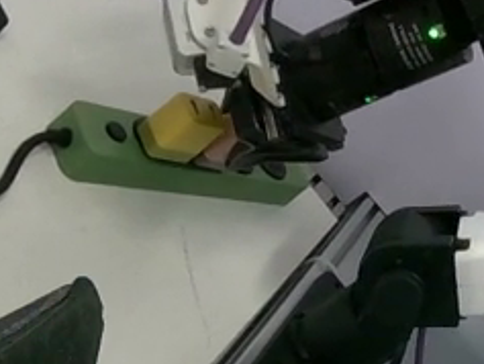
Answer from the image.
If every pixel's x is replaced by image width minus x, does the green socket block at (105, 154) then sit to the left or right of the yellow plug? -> right
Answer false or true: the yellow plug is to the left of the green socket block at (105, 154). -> false
